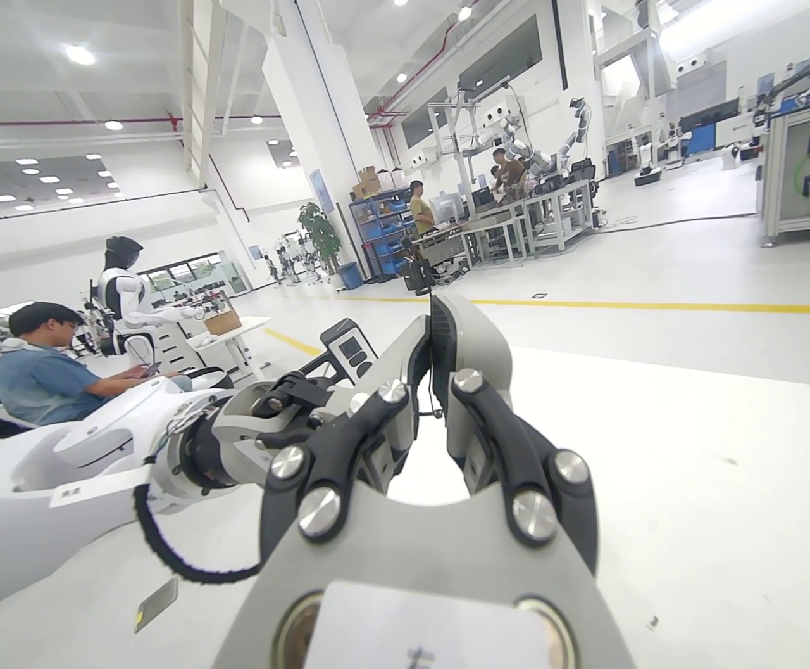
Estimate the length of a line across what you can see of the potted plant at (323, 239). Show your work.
Physical span ≈ 129.3 cm
Opposite edges: (304, 204), (338, 264)
Span in pixels = √((338 − 304)² + (264 − 204)²) = 69 px
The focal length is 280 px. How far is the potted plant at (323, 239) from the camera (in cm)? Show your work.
Distance from the camera = focal length × physical span / span in pixels = 280 × 129.3 / 69 = 524.7 cm
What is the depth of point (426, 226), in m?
4.323
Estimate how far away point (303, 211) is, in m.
5.532
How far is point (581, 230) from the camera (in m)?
3.982
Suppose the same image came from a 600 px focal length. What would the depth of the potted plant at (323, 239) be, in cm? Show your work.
Distance from the camera = focal length × physical span / span in pixels = 600 × 129.3 / 69 = 1124.3 cm
